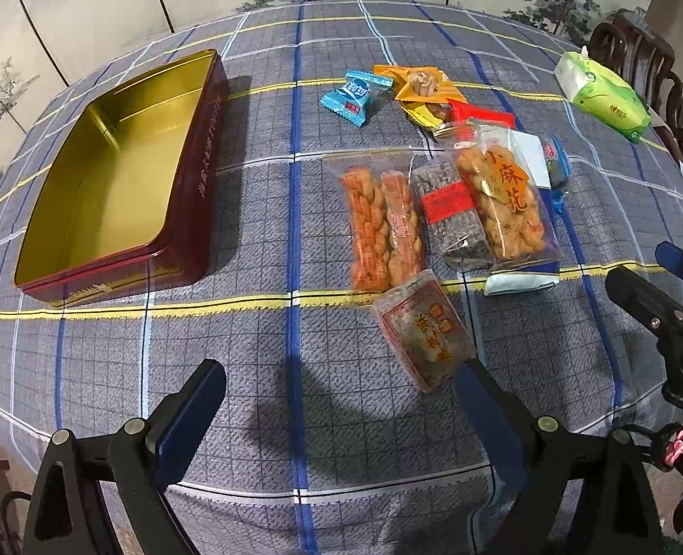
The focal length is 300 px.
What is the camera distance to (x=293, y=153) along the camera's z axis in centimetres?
21.1

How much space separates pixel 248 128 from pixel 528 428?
26.9cm

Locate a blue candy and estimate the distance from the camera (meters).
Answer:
(351, 98), 0.211 meters

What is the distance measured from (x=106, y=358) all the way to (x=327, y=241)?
0.574ft

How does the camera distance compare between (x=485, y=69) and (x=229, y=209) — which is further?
(x=485, y=69)

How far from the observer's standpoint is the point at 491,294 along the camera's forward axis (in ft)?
0.539

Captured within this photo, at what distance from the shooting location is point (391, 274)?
0.158 meters

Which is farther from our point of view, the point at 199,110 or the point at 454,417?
the point at 199,110

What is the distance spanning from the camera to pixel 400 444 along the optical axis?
13.5cm

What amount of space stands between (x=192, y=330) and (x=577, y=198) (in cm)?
31.0

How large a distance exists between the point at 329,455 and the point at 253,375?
58mm

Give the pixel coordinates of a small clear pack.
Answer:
[422, 330]

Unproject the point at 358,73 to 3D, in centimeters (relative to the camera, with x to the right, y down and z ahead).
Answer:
(1.5, -18.2, 22.5)

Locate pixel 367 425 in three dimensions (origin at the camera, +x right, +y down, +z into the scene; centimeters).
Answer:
(1.3, 7.5, 14.0)

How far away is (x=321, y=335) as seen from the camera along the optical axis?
159 mm

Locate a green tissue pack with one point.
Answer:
(605,98)

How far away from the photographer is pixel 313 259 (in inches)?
6.95

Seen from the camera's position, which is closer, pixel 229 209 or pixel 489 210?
pixel 489 210

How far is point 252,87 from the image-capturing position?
9.98 inches

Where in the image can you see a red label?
(448, 213)

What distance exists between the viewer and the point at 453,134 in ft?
0.541
